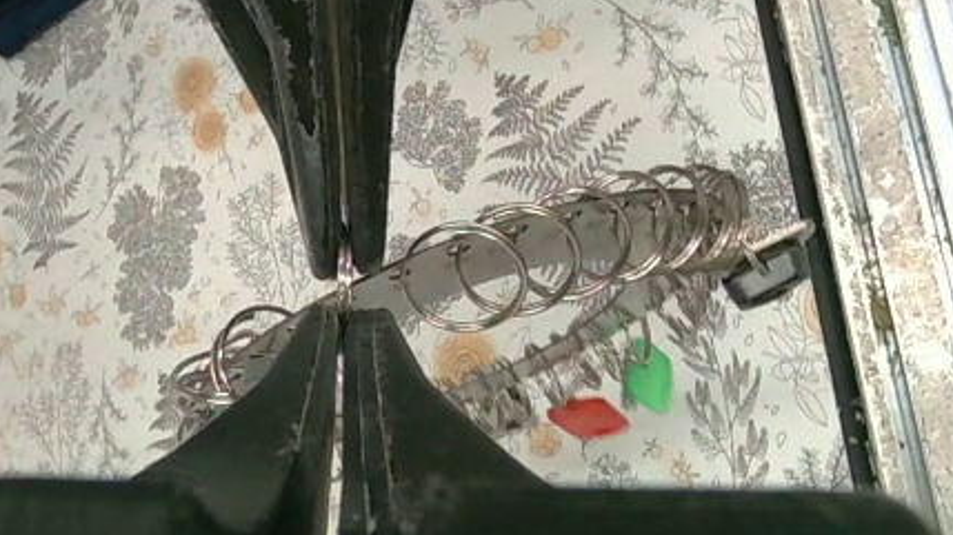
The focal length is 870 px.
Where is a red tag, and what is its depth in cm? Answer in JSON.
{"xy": [587, 416], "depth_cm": 44.6}
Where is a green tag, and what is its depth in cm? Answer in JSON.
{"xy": [651, 371], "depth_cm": 43.4}
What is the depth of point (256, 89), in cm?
16.1
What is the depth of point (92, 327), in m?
0.627
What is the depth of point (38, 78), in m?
0.707
